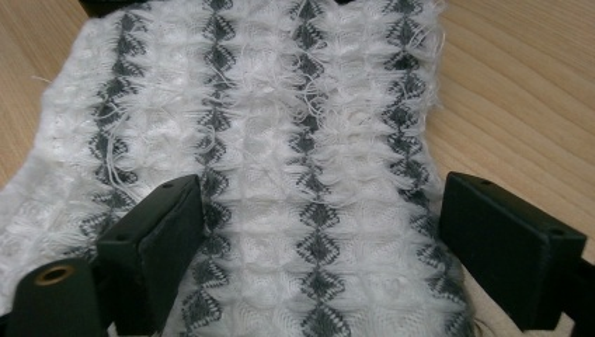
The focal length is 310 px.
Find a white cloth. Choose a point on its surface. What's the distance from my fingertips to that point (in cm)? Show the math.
Where the fingertips would meet: at (321, 186), depth: about 11.2 cm
White cloth: at (295, 127), depth: about 10.5 cm
Ahead = object depth - fingertip depth = 10.5 - 11.2 = -0.7 cm
Right of the fingertips: about -0.9 cm
Down from the fingertips: about -2.1 cm
Straight-line distance = sqrt(ahead^2 + right^2 + down^2) = sqrt((-0.7)^2 + (-0.9)^2 + (-2.1)^2) = 2.4 cm
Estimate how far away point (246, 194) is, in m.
0.095
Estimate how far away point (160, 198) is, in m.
0.075
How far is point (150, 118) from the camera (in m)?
0.105
